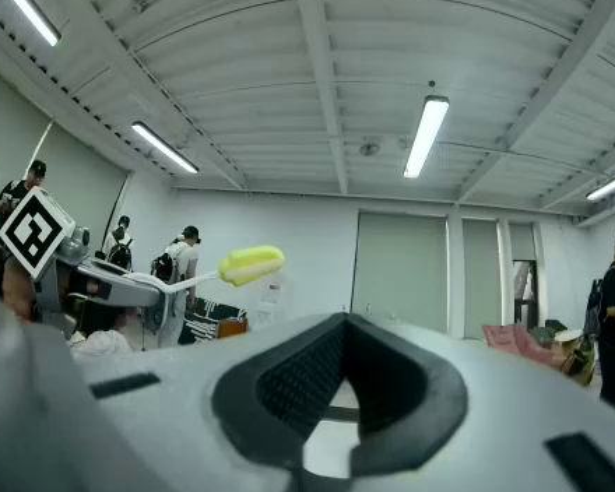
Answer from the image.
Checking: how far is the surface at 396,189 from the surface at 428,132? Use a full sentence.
The surface at 396,189 and the surface at 428,132 sit about 1.75 meters from each other.

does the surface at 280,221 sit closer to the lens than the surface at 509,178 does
No

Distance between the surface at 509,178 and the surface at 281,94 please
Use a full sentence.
As the crow flies, the surface at 509,178 to the surface at 281,94 is 3.28 meters.

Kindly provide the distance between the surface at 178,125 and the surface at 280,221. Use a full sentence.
The surface at 280,221 lies at a distance from the surface at 178,125 of about 2.13 meters.

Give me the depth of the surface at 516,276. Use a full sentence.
From the lens, the surface at 516,276 is about 2.67 meters away.

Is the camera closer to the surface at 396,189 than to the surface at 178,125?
No

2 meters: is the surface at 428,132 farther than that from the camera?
No

